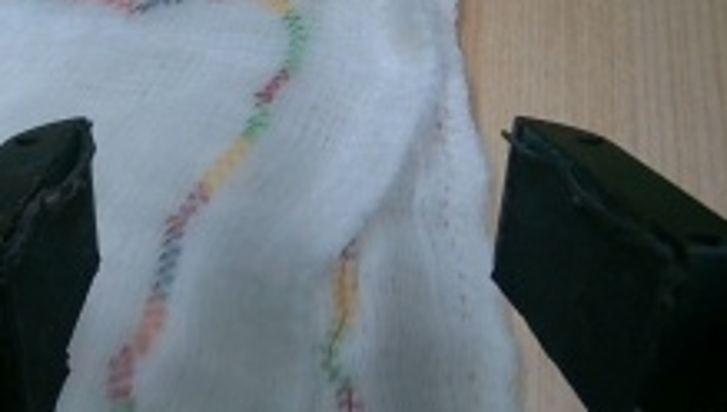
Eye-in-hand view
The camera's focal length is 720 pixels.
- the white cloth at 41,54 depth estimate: 155 mm.
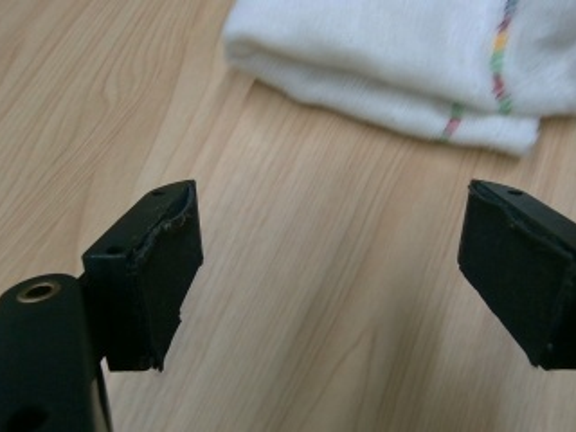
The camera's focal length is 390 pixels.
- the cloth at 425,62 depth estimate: 139 mm.
